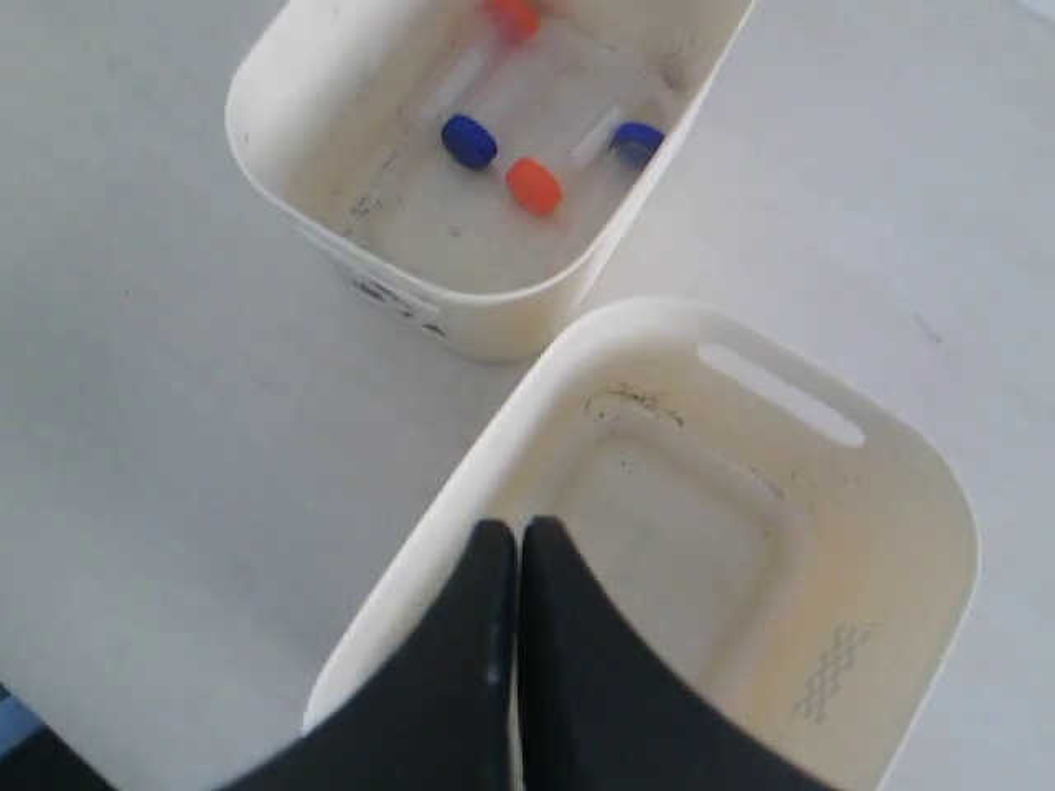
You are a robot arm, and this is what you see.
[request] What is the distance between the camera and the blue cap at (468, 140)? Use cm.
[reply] About 48.4 cm.
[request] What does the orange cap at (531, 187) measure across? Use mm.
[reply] About 36 mm.
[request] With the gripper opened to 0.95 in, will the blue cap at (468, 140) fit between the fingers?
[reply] No.
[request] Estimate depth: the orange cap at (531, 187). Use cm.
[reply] About 47.6 cm.
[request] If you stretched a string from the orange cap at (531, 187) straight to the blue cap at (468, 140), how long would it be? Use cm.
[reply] About 4.8 cm.
